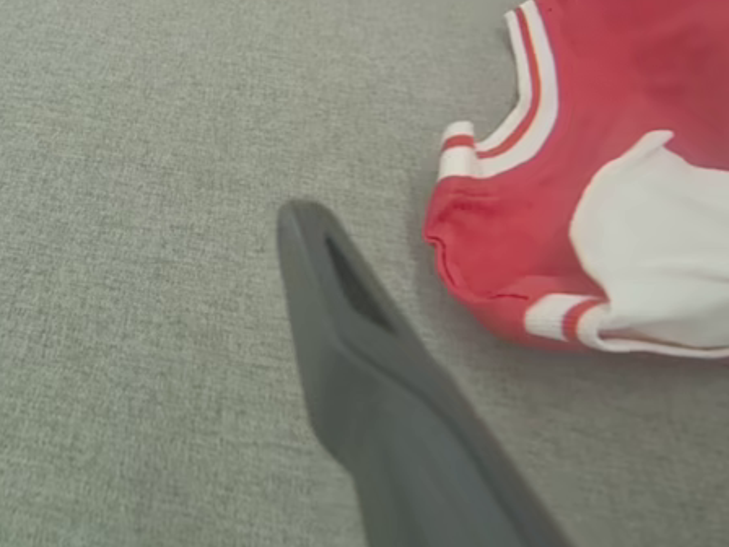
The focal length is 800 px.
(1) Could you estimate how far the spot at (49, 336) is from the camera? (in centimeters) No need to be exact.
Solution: 19 centimeters
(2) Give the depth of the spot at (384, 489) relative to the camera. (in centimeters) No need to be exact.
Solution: 8 centimeters
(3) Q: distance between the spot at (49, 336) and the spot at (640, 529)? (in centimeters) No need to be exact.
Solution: 14 centimeters
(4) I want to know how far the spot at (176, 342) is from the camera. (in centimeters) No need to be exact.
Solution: 20 centimeters
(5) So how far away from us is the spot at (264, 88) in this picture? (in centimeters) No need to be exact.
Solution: 28 centimeters
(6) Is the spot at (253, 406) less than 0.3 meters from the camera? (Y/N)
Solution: Y
